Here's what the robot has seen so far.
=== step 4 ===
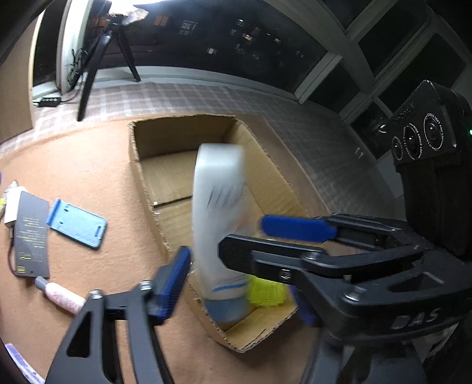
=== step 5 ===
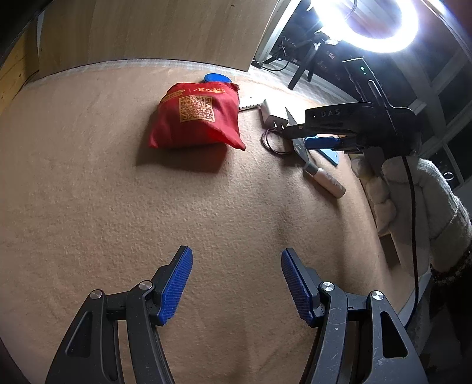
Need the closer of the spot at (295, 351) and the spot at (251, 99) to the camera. Looks like the spot at (295, 351).
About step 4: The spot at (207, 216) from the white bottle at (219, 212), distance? It comes to 0.9 cm.
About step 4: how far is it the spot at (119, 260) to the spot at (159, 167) They're about 13.0 cm apart.
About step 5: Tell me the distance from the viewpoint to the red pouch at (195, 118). It's roughly 15.9 cm from the lens.
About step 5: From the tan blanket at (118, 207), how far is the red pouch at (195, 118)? It comes to 11.2 cm.
